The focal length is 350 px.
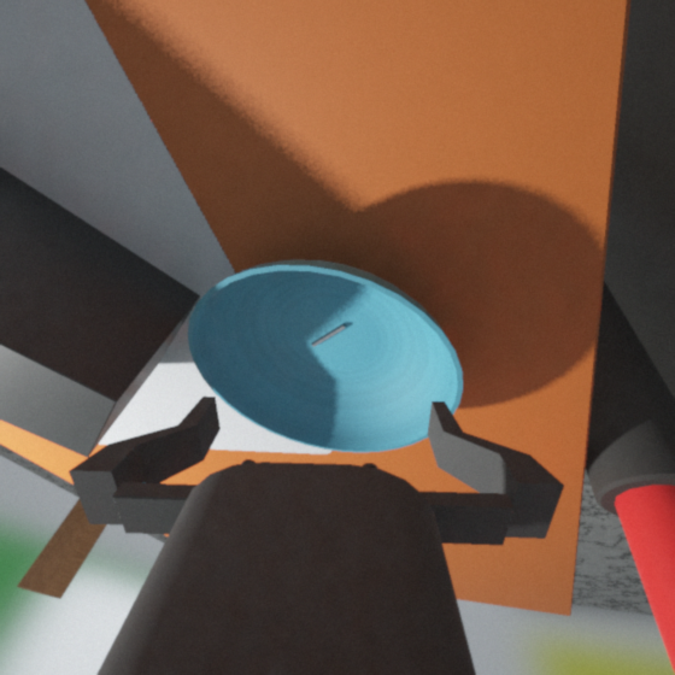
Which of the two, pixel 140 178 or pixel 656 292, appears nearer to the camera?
pixel 140 178

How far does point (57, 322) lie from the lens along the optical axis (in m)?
0.194

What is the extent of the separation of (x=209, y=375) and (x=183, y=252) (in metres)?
0.088

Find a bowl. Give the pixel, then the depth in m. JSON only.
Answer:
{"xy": [335, 376], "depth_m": 0.289}

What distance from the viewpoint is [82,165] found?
0.206 m

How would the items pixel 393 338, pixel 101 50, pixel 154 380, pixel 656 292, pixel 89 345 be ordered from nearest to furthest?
pixel 101 50
pixel 89 345
pixel 393 338
pixel 154 380
pixel 656 292

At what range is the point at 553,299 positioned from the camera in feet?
0.677

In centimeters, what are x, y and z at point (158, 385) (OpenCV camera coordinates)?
(-18.9, 5.0, 36.6)

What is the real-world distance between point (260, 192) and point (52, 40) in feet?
0.371

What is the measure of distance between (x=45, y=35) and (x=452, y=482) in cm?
46.2

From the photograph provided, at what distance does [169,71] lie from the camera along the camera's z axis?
0.164 m

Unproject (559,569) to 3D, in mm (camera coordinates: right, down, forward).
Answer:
(324, 338, 505)

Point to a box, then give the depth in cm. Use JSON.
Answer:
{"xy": [75, 321], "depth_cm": 20.0}

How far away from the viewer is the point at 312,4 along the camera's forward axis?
0.138 meters

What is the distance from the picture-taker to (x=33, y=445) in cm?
59.1

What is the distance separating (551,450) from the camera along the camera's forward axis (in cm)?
31.0

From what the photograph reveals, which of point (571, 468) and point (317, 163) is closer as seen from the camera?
point (317, 163)

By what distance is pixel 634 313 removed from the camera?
56.8 cm
